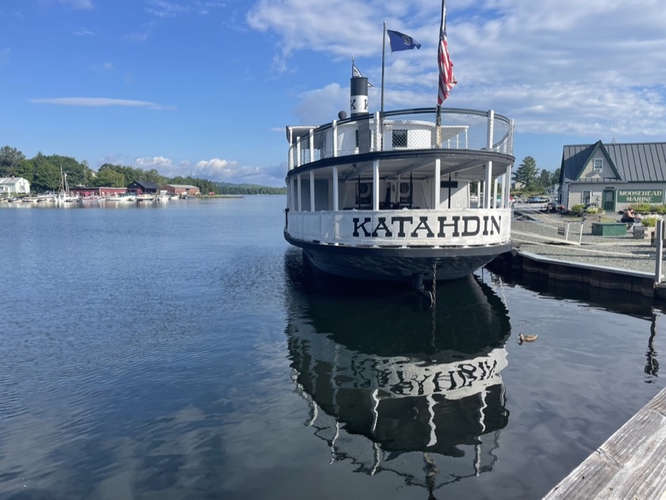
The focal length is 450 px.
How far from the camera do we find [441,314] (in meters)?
13.1

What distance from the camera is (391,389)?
830 cm

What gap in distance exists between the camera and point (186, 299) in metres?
15.4

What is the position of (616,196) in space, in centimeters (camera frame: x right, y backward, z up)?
(2481, -3903, 465)

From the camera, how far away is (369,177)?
653 inches

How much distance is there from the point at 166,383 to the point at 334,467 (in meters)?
4.18

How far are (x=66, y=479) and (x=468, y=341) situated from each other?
873 centimetres

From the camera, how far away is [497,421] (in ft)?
22.9

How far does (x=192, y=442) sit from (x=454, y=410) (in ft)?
13.7

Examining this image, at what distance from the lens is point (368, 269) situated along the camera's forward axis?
1272 cm

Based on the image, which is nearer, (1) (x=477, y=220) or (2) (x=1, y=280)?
(1) (x=477, y=220)

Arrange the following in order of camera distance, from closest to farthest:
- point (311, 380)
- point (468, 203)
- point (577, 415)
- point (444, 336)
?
point (577, 415) → point (311, 380) → point (444, 336) → point (468, 203)

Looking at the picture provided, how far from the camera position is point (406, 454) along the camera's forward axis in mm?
6145

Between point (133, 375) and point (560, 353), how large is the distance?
9051 millimetres

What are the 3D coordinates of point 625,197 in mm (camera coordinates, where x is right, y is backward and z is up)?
(25455, -38750, 4547)

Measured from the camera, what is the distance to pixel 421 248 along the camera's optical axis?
1148 centimetres

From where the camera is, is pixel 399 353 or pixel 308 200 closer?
pixel 399 353

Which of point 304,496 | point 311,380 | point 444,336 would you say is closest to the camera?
point 304,496

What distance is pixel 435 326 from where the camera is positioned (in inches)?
473

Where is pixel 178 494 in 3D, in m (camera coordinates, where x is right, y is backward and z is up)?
(-1.85, -5.34, -2.93)

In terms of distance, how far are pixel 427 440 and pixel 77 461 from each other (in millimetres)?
4860

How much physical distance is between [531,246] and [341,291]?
11008 millimetres
